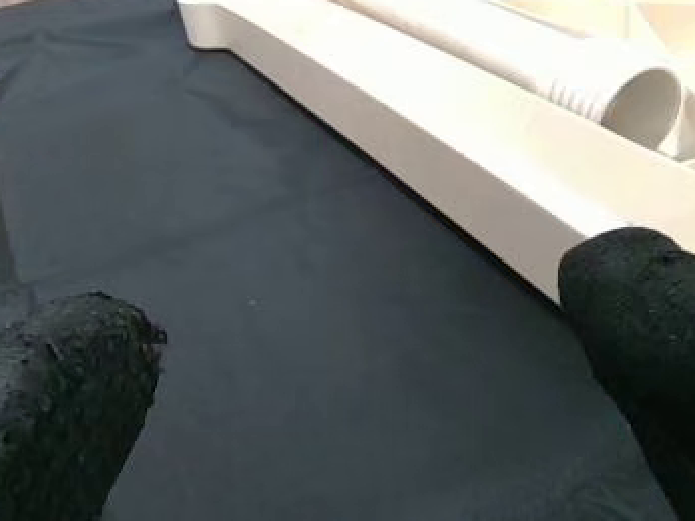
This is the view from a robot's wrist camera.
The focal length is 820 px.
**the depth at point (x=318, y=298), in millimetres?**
302 mm.

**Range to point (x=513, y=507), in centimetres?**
21.4 cm.

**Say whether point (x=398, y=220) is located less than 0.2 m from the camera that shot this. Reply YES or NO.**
NO.

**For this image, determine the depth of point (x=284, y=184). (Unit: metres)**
0.382 m.

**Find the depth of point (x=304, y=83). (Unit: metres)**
0.438 m.

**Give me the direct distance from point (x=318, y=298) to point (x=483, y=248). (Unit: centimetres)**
6.7 cm.

